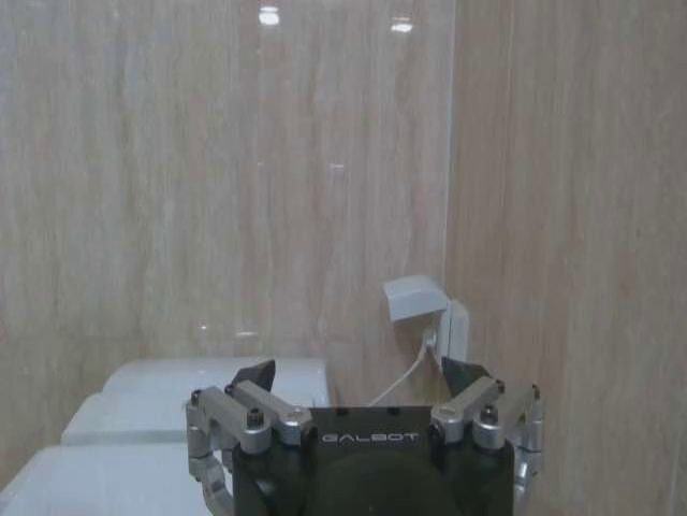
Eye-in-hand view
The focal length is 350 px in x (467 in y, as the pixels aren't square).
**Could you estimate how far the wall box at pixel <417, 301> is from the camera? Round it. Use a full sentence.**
The wall box at pixel <417, 301> sits 63 centimeters from the camera.

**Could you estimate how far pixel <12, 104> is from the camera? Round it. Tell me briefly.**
Pixel <12, 104> sits 71 centimeters from the camera.

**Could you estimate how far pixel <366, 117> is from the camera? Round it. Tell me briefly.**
Pixel <366, 117> sits 73 centimeters from the camera.

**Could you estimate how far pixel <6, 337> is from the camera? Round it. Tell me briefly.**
Pixel <6, 337> sits 75 centimeters from the camera.

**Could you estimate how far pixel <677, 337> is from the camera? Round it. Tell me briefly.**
Pixel <677, 337> sits 26 centimeters from the camera.

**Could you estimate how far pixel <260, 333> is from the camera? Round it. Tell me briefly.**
Pixel <260, 333> sits 78 centimeters from the camera.

